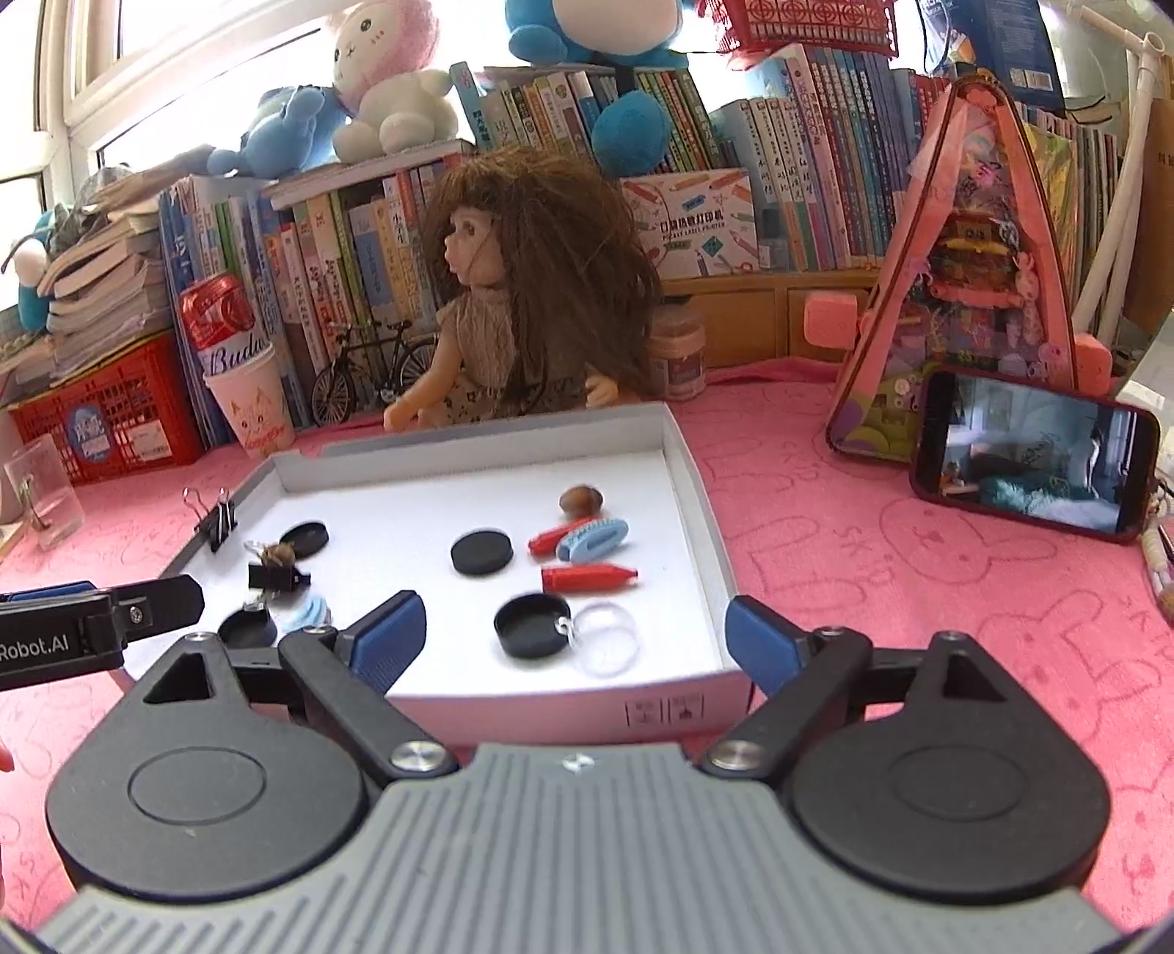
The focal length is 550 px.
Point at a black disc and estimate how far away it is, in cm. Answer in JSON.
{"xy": [481, 551], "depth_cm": 28.6}
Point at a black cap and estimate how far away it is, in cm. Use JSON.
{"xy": [533, 624], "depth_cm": 23.1}
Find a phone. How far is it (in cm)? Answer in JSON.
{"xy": [1028, 456], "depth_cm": 23.7}
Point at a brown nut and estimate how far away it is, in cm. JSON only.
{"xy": [582, 500], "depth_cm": 30.9}
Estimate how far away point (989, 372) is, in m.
0.247
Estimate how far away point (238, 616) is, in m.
0.242
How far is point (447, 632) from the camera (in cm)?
24.3
